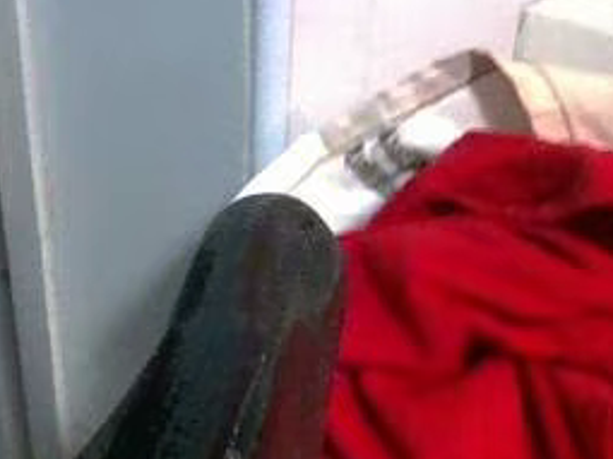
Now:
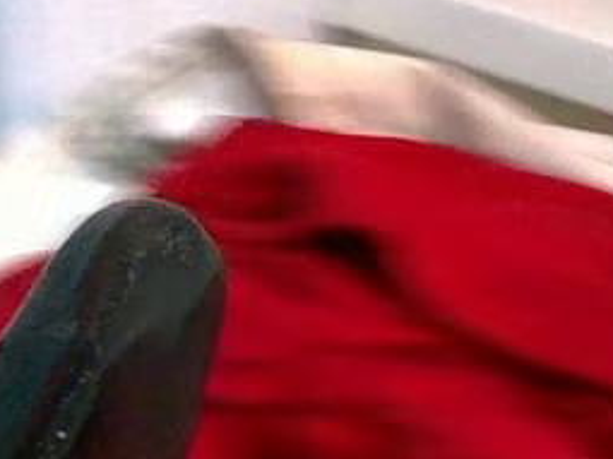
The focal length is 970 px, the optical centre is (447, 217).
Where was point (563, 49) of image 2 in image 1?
out of view
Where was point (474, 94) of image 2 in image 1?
out of view
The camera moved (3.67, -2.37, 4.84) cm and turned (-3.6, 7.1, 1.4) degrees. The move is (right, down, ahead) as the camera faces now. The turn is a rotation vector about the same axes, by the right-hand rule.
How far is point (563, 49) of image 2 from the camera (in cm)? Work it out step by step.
Same point in image 1: out of view, so can't triangulate
Depth ≈ 50.9 cm
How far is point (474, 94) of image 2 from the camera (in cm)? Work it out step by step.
Same point in image 1: out of view, so can't triangulate
Depth ≈ 34.9 cm
